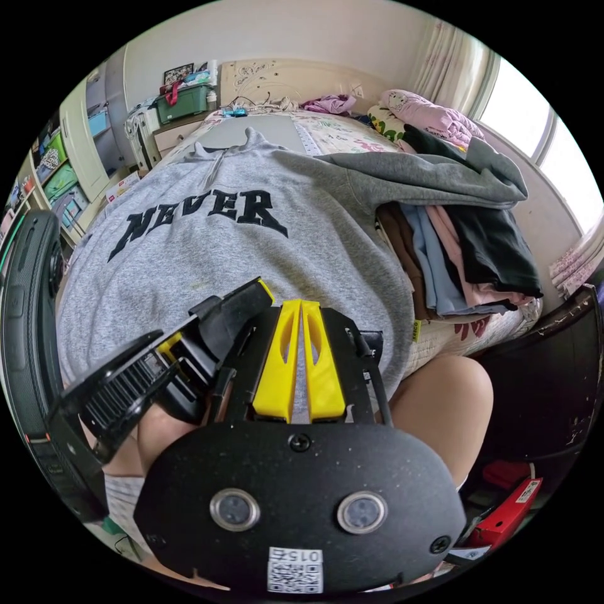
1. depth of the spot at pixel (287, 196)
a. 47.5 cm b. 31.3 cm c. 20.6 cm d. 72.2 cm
b
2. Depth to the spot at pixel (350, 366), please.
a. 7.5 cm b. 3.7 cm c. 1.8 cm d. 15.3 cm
a
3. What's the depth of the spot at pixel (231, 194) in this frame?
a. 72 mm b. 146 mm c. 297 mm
c
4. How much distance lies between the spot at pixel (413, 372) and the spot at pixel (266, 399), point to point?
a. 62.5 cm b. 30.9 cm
b
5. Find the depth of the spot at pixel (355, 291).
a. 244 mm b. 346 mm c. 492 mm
a
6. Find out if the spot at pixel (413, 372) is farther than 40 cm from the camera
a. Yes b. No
b
